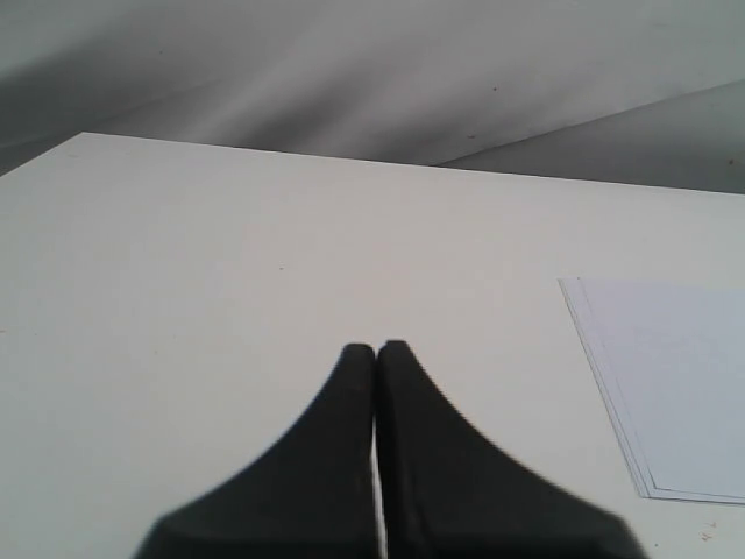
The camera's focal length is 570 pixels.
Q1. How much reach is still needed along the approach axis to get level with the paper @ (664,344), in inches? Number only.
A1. 10.8

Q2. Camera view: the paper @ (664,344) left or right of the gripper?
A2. right

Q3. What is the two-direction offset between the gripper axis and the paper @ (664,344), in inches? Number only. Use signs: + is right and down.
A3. (8.4, 5.5)

